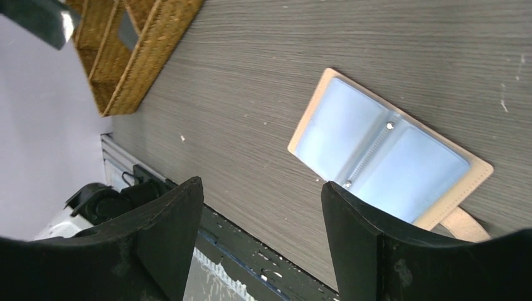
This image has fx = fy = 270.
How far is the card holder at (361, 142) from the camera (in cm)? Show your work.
True span ≈ 15.9 cm
Edge pixels: (306, 110), (459, 203)
Span in the image = √((459 − 306)² + (203 − 110)²) = 179 px
Distance from the camera = focal length × true span ÷ span in the image = 270 × 15.9 ÷ 179 = 24.0 cm
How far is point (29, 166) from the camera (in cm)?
64.1
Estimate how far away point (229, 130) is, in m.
0.386
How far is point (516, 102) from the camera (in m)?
0.183
